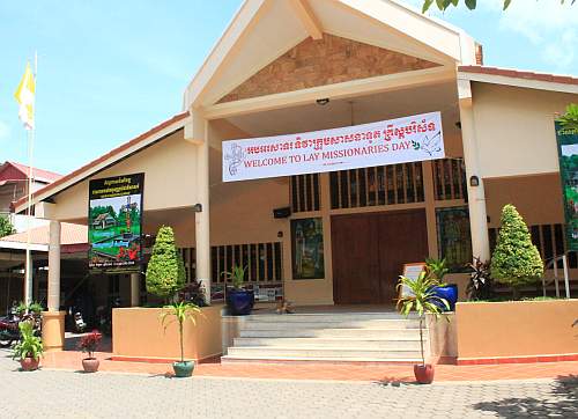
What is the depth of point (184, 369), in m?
8.758
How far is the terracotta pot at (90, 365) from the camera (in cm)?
957.0
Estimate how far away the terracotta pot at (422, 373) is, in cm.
734.4
